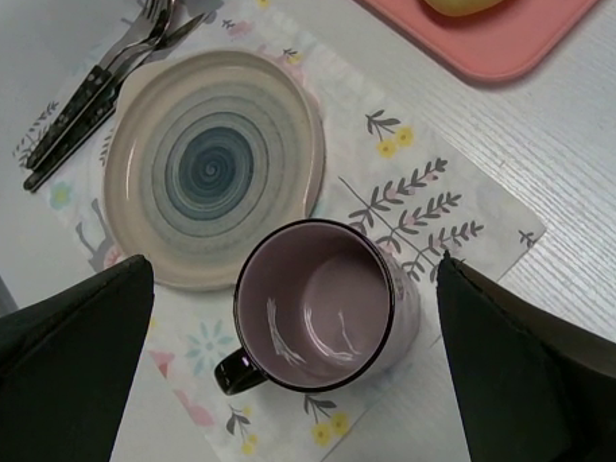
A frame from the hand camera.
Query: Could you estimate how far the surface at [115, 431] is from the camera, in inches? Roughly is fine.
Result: Roughly 5 inches.
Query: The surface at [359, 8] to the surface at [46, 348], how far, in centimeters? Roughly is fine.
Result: Roughly 37 centimeters.
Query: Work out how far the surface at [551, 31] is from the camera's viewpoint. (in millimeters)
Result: Roughly 330 millimeters.
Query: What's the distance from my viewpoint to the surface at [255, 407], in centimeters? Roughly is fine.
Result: Roughly 37 centimeters.
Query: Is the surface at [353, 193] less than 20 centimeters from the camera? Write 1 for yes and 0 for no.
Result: 0
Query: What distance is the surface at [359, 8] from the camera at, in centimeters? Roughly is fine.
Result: Roughly 39 centimeters.
